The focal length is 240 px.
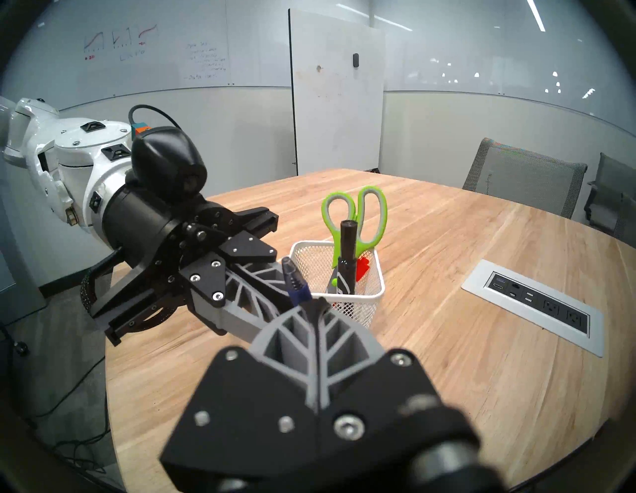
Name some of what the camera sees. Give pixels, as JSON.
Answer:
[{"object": "pen holder", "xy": [372, 292]}, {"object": "scissors", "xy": [344, 220]}]

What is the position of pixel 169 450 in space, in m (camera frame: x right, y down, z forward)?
(-0.032, 0.047, 0.043)

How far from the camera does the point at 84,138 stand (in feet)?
0.525

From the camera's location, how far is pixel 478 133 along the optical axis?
2087mm

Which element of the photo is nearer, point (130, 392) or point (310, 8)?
point (130, 392)

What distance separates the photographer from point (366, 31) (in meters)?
2.082

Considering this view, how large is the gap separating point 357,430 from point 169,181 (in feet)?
0.452

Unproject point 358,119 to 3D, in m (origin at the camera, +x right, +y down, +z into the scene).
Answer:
(0.465, -1.260, 2.459)

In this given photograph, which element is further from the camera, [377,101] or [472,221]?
[377,101]

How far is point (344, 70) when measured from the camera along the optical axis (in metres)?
2.118

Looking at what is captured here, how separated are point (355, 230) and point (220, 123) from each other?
6.672 ft

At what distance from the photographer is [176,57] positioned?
1.442 meters

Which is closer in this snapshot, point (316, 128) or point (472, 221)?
point (472, 221)

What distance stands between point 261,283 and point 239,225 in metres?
0.057

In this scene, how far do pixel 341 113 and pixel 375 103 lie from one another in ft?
1.698

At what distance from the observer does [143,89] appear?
1.399m

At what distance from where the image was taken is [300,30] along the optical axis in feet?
5.647

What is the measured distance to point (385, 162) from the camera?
2.948 metres
